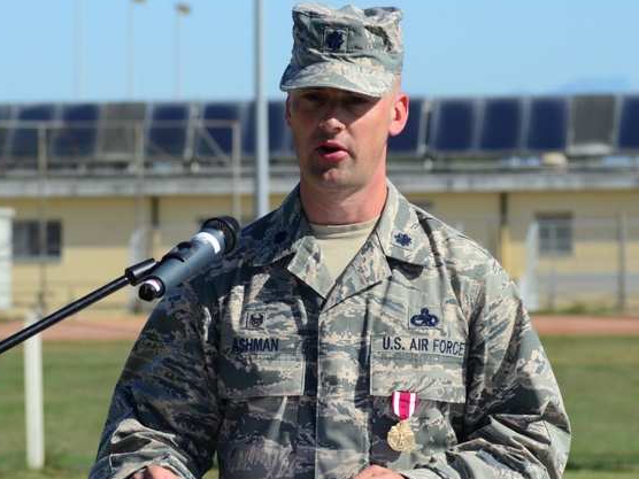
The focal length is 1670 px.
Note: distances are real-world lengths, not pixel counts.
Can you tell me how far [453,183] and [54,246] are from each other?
38.2 ft

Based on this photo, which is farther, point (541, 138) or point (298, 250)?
point (541, 138)

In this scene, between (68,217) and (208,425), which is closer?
(208,425)

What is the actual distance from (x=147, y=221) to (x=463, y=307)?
146ft

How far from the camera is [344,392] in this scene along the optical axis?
3.67 metres

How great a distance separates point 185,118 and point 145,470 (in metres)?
48.8

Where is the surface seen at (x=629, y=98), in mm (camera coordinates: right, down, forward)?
(9391, -4284, 50899)

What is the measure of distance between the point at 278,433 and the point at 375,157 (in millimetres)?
647

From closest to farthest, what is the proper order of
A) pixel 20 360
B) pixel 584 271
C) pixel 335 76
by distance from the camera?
1. pixel 335 76
2. pixel 20 360
3. pixel 584 271

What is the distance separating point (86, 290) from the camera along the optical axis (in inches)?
1775

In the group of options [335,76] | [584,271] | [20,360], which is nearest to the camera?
[335,76]

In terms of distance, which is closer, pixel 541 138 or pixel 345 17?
pixel 345 17

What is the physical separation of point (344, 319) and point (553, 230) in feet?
137

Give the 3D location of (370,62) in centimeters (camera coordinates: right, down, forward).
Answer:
(11, -39, 371)

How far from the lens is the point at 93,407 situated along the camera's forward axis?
20633 millimetres

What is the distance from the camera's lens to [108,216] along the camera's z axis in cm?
4754

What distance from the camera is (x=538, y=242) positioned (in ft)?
148

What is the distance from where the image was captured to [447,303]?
3.73m

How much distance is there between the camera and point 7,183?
159 ft

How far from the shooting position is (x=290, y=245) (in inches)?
150

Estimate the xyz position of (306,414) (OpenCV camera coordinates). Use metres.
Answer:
(-0.03, 0.39, 3.68)

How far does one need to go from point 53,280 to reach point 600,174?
1566cm

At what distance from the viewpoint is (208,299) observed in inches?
149
